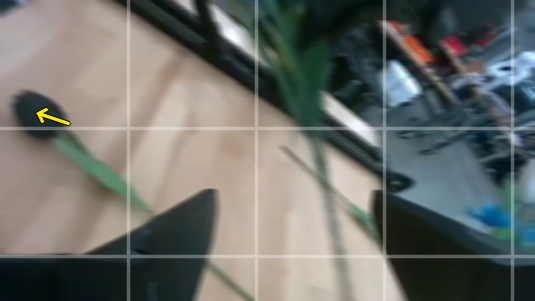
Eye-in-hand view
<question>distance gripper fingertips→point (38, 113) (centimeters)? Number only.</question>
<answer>27.0</answer>
